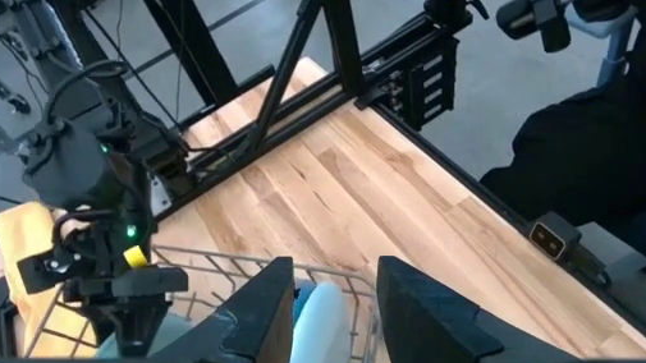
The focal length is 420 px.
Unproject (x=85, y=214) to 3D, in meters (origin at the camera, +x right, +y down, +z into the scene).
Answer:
(-0.204, 0.028, 0.344)

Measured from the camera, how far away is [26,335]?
2.127 feet

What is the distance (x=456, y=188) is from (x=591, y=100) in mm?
370

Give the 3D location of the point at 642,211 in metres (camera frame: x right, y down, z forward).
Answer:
(0.594, 0.057, 0.789)

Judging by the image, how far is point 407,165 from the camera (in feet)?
2.276

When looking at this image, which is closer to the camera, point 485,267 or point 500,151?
point 485,267

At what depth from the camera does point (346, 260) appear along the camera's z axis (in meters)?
0.613

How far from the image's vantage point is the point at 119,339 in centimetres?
36.0

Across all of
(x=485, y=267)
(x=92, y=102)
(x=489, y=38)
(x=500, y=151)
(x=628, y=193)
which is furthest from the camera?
(x=489, y=38)

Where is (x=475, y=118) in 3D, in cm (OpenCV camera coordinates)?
(64.9, -26.9, 181.8)

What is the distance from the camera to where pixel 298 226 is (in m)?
0.668

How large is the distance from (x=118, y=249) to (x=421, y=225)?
0.421m

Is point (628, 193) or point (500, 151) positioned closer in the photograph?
point (628, 193)

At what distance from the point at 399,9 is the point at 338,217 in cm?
210.0

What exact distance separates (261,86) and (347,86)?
8.40 inches

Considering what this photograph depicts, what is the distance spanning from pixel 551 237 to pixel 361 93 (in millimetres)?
429

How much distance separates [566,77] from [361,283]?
5.574 ft

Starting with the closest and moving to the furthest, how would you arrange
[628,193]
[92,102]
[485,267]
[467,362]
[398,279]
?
[467,362]
[398,279]
[92,102]
[485,267]
[628,193]

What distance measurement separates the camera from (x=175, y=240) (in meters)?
0.707

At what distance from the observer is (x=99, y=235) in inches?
13.91

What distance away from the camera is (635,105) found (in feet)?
2.384

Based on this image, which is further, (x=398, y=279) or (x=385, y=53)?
(x=385, y=53)

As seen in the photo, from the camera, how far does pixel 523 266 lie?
1.817 feet
